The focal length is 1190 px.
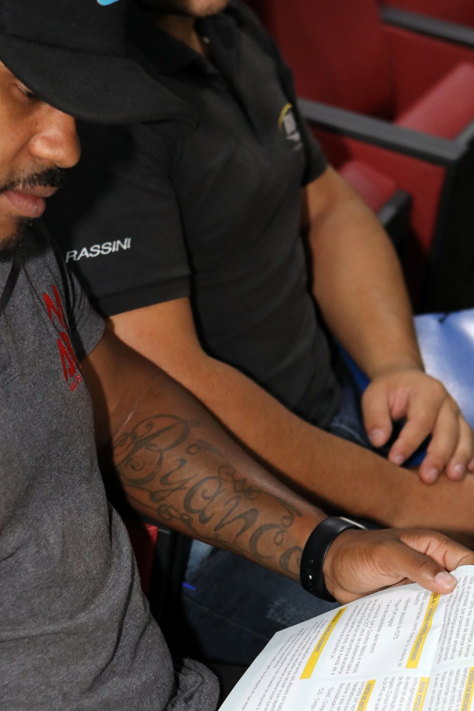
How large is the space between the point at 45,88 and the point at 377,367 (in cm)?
85

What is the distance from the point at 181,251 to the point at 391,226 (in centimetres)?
67

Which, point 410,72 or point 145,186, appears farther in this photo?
point 410,72

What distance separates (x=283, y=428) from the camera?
4.61 feet

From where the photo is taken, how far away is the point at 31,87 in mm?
800

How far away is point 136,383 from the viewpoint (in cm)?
123

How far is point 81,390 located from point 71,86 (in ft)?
1.02

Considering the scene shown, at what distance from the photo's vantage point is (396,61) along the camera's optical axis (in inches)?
102

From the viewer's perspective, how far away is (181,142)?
137 centimetres

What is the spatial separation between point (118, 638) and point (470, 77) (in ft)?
5.25

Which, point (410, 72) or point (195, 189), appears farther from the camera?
point (410, 72)

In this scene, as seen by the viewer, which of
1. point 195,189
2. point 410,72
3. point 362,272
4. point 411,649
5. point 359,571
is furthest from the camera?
point 410,72

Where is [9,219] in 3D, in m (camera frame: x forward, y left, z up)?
(0.90, 0.17, 0.10)

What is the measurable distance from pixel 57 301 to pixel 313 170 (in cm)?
74

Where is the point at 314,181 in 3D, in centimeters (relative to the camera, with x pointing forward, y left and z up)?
(175, -11, 25)

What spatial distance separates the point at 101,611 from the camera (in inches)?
39.6

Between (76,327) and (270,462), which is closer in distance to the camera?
(76,327)

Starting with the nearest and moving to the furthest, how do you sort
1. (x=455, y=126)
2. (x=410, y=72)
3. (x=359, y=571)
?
(x=359, y=571)
(x=455, y=126)
(x=410, y=72)

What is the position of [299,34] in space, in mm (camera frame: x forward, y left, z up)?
(2358, -121, 625)

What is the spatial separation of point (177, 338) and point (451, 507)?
0.39 m

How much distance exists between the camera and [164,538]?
121 centimetres

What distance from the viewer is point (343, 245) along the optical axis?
1712mm

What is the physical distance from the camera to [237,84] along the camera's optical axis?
1.54 meters
